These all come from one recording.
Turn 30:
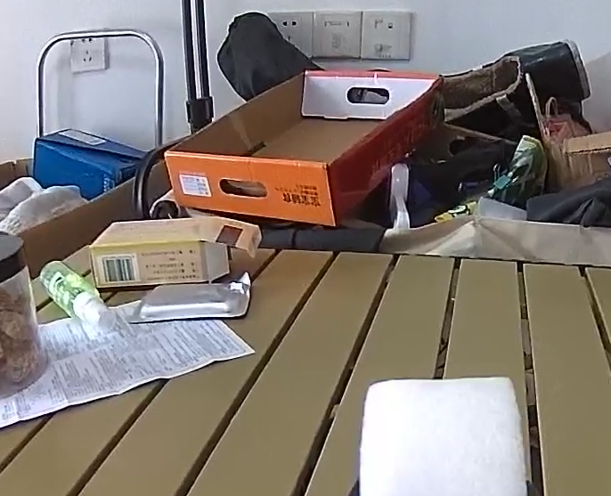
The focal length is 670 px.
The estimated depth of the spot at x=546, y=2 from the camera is 41.1 inches.
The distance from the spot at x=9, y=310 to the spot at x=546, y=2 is 38.6 inches.
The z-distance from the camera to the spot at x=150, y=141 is 51.2 inches.
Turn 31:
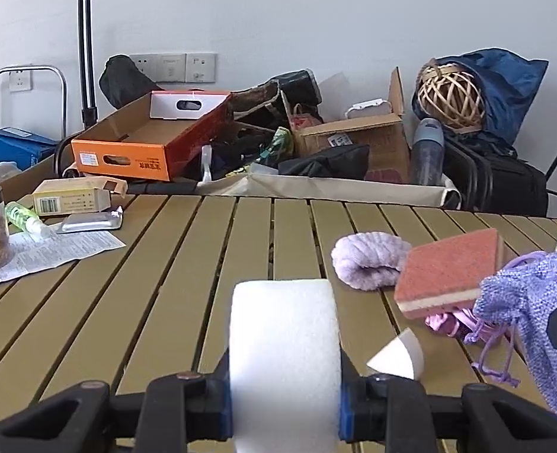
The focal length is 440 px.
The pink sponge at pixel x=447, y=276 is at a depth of 14.8 inches.
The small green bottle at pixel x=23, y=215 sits 23.2 inches from the camera.
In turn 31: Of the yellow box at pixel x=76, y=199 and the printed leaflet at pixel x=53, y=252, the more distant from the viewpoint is the yellow box.
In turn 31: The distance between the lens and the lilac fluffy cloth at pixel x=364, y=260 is 18.1 inches.
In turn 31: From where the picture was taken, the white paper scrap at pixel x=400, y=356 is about 13.0 inches away.
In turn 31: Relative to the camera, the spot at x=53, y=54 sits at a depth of 46.7 inches.
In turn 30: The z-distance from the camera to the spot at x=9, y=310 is 17.1 inches.
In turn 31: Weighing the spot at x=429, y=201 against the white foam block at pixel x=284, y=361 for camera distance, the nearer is the white foam block at pixel x=284, y=361.
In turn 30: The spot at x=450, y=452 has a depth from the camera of 4.4 inches.
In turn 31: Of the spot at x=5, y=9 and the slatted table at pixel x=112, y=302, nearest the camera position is the slatted table at pixel x=112, y=302.
